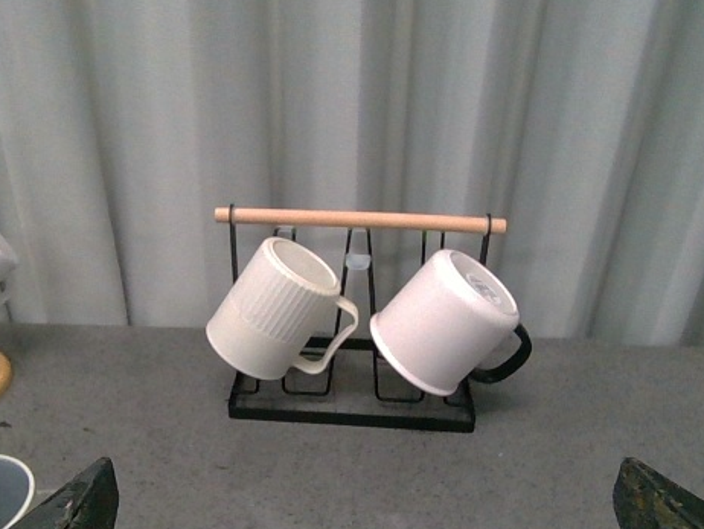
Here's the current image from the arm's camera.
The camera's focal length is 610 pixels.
- I'm wondering whether the smooth white mug at (x=453, y=311) is less wide than 2 inches. (yes/no)
= No
- Need depth of the smooth white mug at (x=453, y=311) from the camera. [inches] Leave out the unit.
= 17.9
- How far off is the smooth white mug at (x=453, y=311) from the cup at (x=284, y=293) in inches? Leave out the unit.
= 5.1
